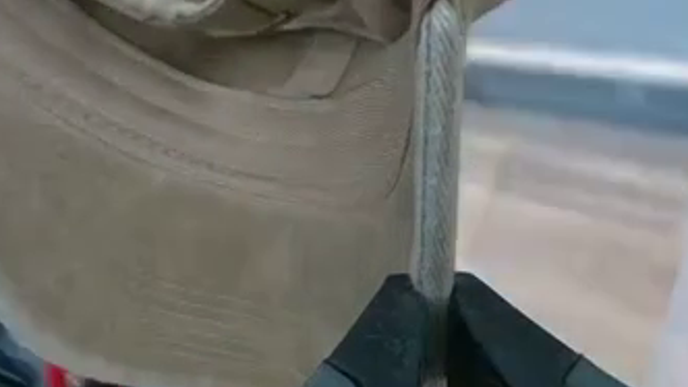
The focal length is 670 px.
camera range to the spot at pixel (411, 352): 8 cm
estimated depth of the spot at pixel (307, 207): 18 cm
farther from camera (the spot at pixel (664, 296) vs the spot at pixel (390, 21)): The spot at pixel (664, 296)
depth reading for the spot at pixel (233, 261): 19 cm
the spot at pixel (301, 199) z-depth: 18 cm
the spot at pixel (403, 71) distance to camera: 16 cm
